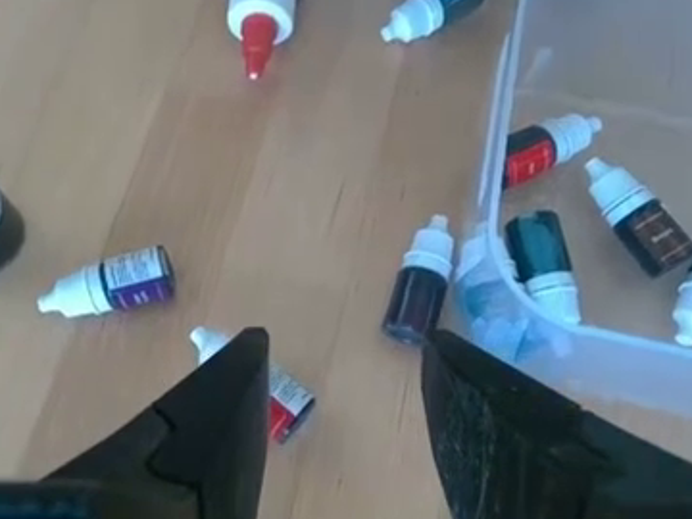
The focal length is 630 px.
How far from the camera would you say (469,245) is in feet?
0.78

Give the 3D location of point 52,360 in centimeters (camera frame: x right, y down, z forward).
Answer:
(-10.6, 3.6, 21.5)

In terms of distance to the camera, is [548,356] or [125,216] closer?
[548,356]

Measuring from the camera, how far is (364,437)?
0.21 metres

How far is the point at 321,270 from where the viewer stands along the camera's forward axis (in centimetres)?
23.7

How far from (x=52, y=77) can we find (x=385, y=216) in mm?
155

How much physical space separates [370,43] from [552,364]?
0.510 feet

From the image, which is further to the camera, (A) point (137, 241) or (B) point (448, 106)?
(B) point (448, 106)

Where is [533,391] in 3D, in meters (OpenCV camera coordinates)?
(0.025, 0.018, 0.086)

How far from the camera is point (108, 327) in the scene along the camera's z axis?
22.2 centimetres

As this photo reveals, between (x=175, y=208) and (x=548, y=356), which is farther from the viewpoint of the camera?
(x=175, y=208)

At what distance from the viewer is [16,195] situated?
238 mm

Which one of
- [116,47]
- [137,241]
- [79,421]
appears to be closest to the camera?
[79,421]

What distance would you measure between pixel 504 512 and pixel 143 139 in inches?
8.53

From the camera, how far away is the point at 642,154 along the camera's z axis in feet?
0.87

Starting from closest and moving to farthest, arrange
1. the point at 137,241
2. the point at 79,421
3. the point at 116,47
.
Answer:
the point at 79,421 → the point at 137,241 → the point at 116,47

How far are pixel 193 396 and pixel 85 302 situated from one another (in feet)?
0.50

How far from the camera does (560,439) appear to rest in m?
0.07

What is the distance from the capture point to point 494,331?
0.697 feet

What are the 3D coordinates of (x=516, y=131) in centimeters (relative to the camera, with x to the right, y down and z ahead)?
(6.9, -5.3, 26.6)

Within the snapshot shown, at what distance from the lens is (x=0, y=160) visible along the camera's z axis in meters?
0.24

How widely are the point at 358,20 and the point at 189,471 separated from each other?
257mm

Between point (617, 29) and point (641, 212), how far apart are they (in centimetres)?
10.2
